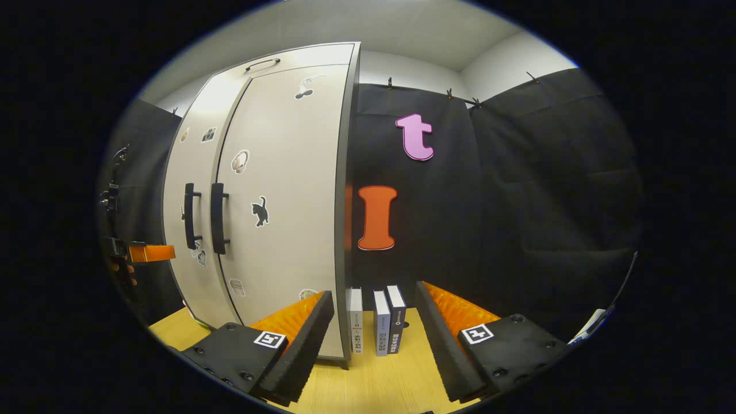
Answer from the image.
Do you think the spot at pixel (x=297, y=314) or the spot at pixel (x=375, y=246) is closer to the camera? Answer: The spot at pixel (x=297, y=314).
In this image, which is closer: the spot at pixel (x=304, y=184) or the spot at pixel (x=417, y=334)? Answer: The spot at pixel (x=304, y=184).
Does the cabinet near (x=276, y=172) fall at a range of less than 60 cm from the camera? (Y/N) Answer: Y.
